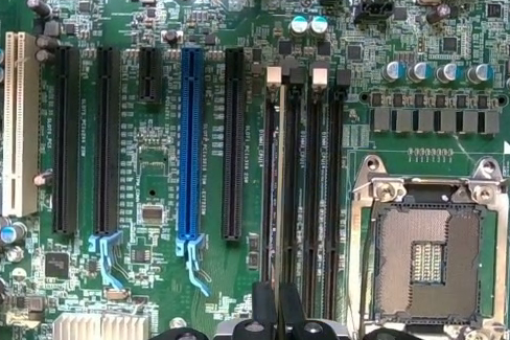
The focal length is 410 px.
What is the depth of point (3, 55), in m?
0.197
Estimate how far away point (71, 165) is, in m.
0.201
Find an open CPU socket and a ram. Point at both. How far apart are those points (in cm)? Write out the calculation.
Open CPU socket: at (427, 258), depth ≈ 19.8 cm
Ram: at (278, 190), depth ≈ 19.8 cm
Gap in the image plane ≈ 8.0 cm
Depth gap = 19.8 - 19.8 = 0.0 cm
Distance = √(gap in the image plane² + depth gap²) = √(8.0² + 0.0²) = 8.0 cm
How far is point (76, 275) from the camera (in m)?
0.204
